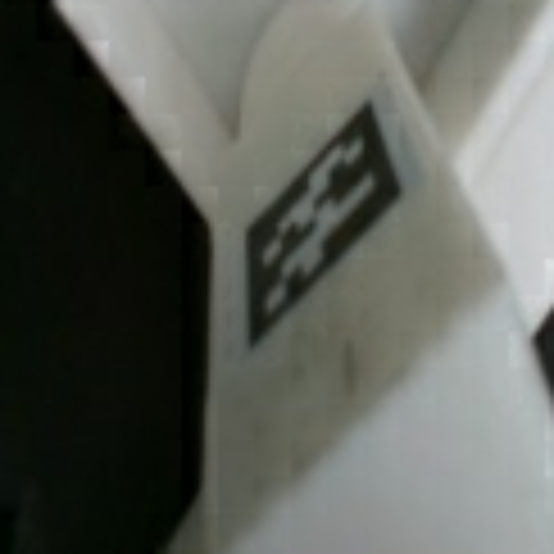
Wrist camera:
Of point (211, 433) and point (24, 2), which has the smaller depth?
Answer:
Point (211, 433)
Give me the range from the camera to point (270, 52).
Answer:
About 134 mm
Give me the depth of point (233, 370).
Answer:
About 79 mm
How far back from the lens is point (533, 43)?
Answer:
About 118 mm
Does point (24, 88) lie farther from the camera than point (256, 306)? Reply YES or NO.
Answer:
YES
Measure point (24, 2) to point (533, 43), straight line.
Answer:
About 94 mm
